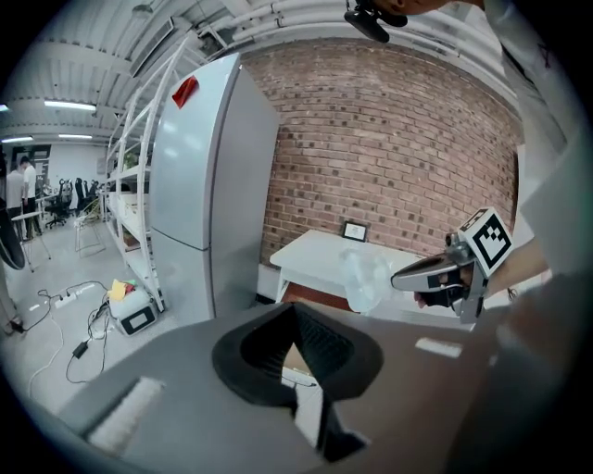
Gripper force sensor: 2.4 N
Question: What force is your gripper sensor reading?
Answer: My gripper force sensor reads 2.4 N.

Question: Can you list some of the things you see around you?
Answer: Fridge, white table, shelves, brick wall, cables

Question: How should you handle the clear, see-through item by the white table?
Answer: Grip it gently, without squeezing

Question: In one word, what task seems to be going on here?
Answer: Grasping

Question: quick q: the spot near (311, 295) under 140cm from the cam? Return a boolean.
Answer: true

